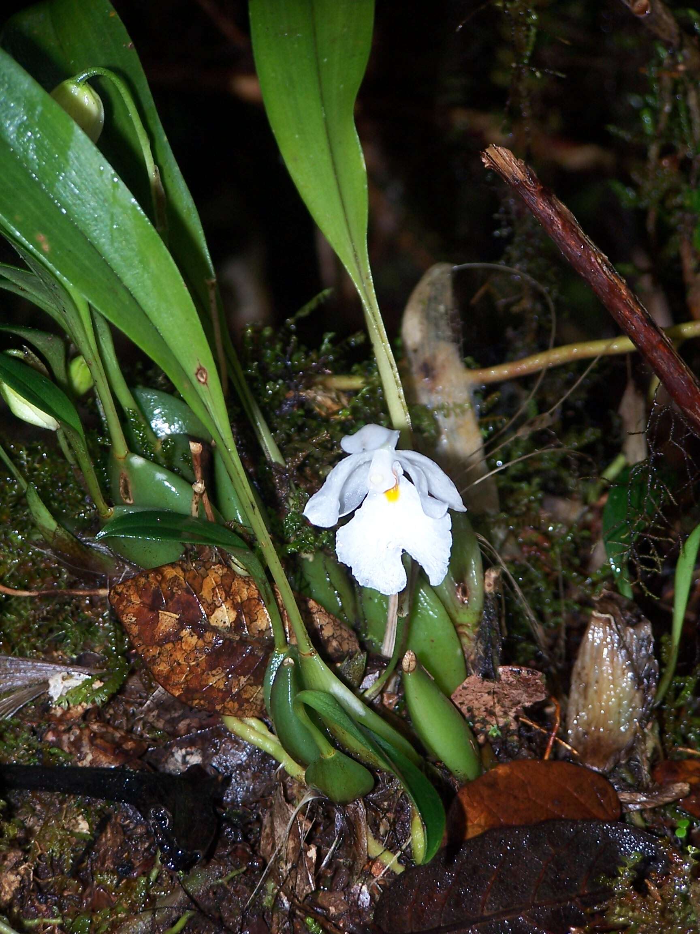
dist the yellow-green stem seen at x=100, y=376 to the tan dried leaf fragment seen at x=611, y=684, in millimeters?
approx 152 mm

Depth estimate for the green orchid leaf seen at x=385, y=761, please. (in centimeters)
The camera is 19.9 cm from the green orchid leaf seen at x=385, y=761.

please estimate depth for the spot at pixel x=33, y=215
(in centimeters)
About 18.9 cm from the camera.

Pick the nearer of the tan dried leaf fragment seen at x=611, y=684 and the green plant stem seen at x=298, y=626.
The green plant stem, I think.

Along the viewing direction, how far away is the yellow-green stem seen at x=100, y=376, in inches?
Estimated at 8.7 in.

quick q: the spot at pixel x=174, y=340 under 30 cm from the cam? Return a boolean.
true

